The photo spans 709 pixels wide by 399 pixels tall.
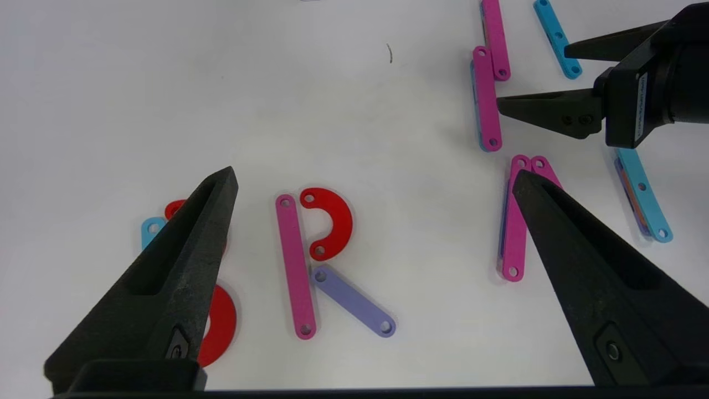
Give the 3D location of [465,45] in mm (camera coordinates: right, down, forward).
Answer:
(136, -179, 421)

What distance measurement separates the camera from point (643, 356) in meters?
0.068

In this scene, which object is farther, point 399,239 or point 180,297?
point 399,239

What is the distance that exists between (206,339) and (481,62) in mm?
390

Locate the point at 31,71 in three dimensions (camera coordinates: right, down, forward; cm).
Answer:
(-32.6, -12.7, 36.1)

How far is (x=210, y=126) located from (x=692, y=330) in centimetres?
37.1

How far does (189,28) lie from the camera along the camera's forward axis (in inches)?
15.53

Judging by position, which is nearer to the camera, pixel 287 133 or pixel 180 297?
pixel 180 297

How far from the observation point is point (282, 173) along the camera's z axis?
0.349m

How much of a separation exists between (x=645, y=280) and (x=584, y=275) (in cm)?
1.2

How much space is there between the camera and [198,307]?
89 mm

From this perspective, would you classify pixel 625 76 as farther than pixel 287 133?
No

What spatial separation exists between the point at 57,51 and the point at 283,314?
1.184 feet

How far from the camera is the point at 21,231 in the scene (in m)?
0.311

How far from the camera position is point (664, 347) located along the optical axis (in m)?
0.063

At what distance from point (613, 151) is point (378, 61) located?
28.1 centimetres

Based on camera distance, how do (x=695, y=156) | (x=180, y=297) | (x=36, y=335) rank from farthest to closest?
(x=695, y=156) → (x=36, y=335) → (x=180, y=297)

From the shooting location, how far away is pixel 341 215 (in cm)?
33.6

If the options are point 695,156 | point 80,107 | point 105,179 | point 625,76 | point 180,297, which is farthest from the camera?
point 695,156

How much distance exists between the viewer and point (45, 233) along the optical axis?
0.312 meters

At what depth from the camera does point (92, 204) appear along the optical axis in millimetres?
323

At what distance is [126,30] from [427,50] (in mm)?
336

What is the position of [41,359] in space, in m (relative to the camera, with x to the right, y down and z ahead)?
(-0.245, 0.129, 0.280)
